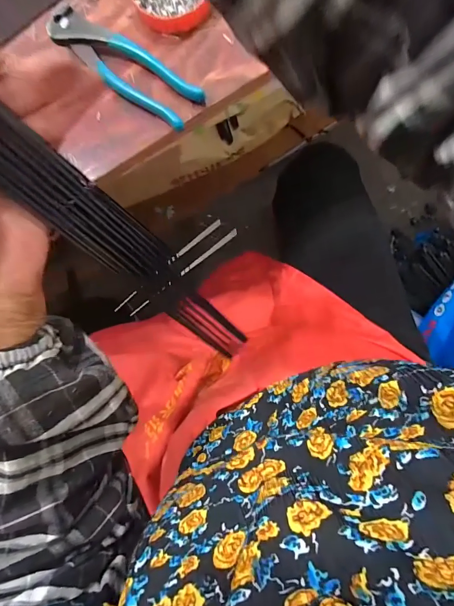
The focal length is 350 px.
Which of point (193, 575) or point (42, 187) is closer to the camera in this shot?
point (193, 575)

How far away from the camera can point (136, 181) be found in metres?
0.967

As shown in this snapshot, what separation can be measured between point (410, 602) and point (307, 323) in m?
0.343

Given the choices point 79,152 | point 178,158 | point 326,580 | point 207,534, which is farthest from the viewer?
point 178,158

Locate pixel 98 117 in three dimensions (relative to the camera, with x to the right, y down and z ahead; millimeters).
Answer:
(-121, -174, 336)

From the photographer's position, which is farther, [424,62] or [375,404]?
[375,404]

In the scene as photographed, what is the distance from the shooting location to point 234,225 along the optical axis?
120.4cm

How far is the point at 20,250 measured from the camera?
188mm

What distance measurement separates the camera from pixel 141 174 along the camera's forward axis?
3.200ft

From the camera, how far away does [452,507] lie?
136 millimetres

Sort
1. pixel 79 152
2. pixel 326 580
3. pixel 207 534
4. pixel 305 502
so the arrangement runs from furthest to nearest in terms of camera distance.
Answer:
1. pixel 79 152
2. pixel 207 534
3. pixel 305 502
4. pixel 326 580

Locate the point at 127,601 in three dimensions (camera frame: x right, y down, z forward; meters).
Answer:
(-0.052, 0.156, 0.175)

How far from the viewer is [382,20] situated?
0.147 m

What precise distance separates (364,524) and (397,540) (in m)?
0.014

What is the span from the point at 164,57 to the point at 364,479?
37.5 centimetres

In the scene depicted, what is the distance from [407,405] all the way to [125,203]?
955mm

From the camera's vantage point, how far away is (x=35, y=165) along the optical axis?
0.195m

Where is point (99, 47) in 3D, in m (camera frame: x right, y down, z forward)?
(-0.119, -0.238, 0.336)

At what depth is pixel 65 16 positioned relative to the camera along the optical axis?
1.085 feet

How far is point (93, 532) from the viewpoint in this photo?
0.221m

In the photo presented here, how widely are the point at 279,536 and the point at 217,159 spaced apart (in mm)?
1078

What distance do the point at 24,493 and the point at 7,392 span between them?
7.5 cm

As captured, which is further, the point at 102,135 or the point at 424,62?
the point at 102,135
